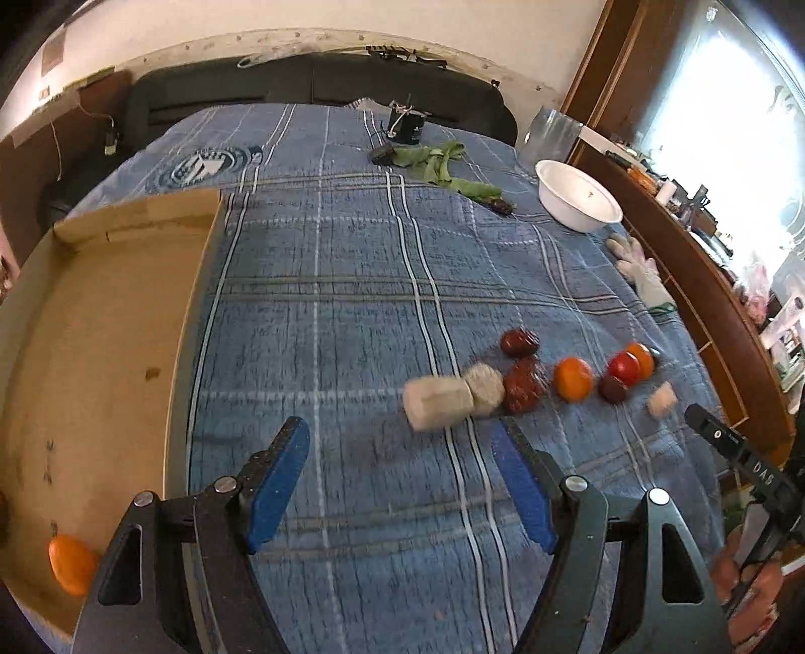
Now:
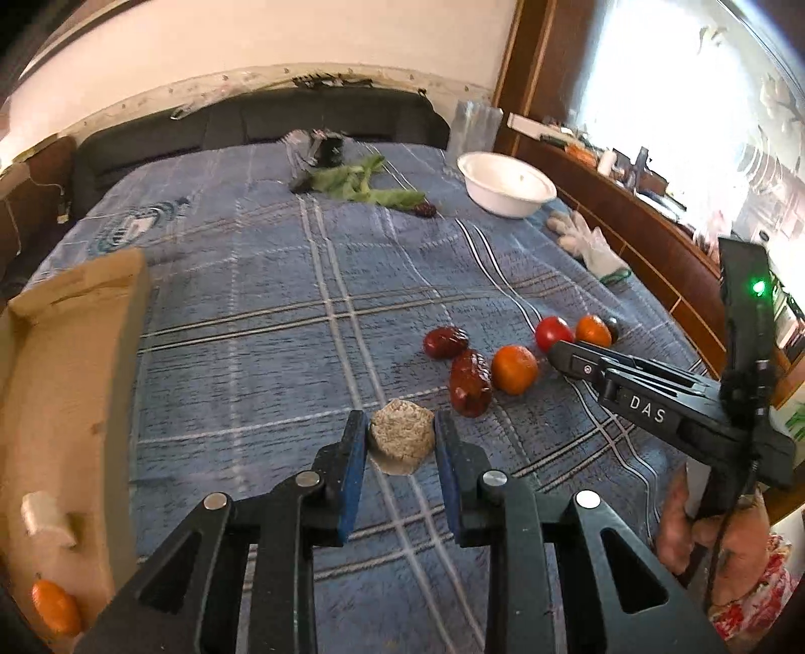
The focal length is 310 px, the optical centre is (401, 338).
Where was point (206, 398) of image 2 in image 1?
[285, 357]
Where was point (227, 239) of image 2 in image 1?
[307, 197]
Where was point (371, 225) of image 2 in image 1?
[454, 213]
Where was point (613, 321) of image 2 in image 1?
[655, 352]
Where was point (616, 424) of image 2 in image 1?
[642, 449]
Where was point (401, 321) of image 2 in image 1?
[479, 314]
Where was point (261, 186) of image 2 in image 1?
[340, 150]
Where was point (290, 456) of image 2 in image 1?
[373, 428]
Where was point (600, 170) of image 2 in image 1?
[658, 198]
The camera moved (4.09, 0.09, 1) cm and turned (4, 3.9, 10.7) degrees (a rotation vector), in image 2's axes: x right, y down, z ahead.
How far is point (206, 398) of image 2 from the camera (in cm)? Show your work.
In image 1: (285, 357)
Lens distortion: too large to triangulate
Estimated depth ≈ 15.5 cm
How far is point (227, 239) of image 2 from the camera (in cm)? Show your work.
In image 1: (307, 197)
Lens distortion: too large to triangulate
Estimated depth ≈ 25.7 cm
